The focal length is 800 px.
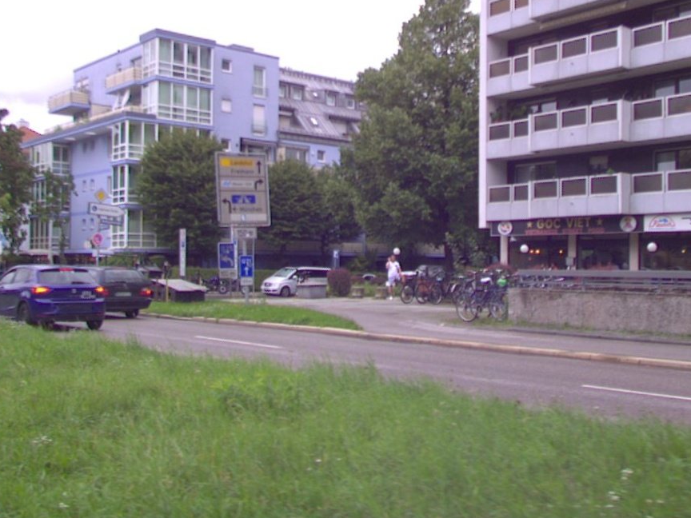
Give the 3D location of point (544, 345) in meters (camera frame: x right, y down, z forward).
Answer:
(3.70, 1.56, 14.71)

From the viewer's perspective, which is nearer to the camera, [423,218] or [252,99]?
[423,218]

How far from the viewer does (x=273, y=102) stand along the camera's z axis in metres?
59.4

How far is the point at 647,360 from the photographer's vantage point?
41.1 feet

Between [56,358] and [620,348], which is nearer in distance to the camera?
[56,358]

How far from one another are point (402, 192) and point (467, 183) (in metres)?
5.51

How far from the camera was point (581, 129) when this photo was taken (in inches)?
1259

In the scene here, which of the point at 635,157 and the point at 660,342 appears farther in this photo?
the point at 635,157

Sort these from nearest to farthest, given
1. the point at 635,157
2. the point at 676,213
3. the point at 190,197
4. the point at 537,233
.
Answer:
the point at 676,213 → the point at 635,157 → the point at 537,233 → the point at 190,197

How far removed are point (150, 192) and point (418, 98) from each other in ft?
58.7

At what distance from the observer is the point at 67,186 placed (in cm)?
5593

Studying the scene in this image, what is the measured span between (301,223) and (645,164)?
27874 mm

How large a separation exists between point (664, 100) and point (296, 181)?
2941 cm

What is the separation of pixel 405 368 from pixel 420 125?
3160 cm

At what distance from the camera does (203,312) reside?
23590 millimetres

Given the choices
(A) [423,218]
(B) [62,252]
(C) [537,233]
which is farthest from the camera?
(B) [62,252]

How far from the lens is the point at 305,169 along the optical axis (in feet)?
183

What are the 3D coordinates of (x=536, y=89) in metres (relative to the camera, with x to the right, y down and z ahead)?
(8.27, -7.15, 34.11)

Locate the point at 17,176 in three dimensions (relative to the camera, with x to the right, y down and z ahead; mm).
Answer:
(-22767, -5604, 56157)

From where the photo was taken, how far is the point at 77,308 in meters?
16.6

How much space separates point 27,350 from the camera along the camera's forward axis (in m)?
11.4

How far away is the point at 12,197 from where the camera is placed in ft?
185

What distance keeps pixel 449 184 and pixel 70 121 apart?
36.4m
